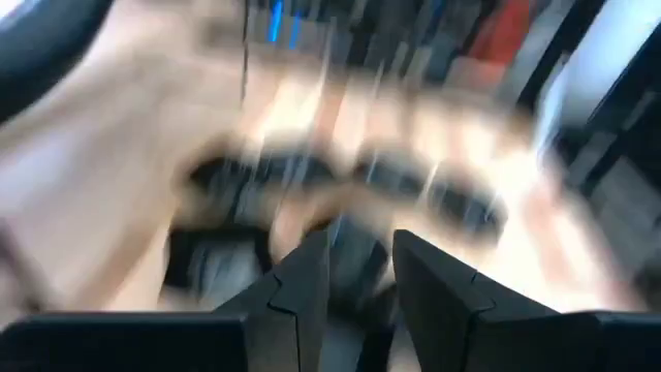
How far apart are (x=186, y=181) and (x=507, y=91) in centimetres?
64.1

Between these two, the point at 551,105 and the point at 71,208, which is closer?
the point at 71,208

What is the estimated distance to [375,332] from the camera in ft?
0.882

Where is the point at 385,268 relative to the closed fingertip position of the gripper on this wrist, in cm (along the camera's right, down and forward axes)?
(3.9, 5.4, 20.1)

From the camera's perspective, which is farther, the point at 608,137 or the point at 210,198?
the point at 608,137

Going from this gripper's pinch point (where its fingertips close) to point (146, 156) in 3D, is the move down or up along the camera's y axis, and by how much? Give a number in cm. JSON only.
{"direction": "up", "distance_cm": 5.8}

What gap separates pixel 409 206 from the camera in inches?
16.49

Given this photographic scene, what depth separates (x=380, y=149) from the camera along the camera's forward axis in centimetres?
50.7

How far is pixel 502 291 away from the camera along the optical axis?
6.6 centimetres

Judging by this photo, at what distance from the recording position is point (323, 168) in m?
0.425

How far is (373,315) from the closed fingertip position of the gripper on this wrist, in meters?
0.186

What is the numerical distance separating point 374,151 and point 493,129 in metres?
0.304

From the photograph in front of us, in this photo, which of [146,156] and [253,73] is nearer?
[146,156]

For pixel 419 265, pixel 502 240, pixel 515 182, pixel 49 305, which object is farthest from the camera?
pixel 515 182

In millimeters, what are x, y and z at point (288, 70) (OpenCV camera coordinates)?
(-87, -234, 659)

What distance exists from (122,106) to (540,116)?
70.3cm

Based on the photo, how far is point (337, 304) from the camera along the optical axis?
10.78 inches

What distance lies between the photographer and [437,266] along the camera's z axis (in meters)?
0.078

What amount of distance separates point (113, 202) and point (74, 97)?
9.12 inches

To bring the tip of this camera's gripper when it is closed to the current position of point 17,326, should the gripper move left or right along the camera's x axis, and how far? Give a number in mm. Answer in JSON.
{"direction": "left", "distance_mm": 44}

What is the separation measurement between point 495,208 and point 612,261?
0.489ft

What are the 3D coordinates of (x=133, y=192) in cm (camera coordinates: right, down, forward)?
(-21.2, 0.4, 35.4)

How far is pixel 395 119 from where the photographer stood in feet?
1.931

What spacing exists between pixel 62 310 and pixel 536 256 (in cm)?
46.8

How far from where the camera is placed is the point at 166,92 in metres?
0.518

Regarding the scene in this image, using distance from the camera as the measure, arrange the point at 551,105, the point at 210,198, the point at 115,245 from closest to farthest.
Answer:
the point at 115,245 → the point at 210,198 → the point at 551,105

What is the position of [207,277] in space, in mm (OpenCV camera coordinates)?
(-111, 78, 294)
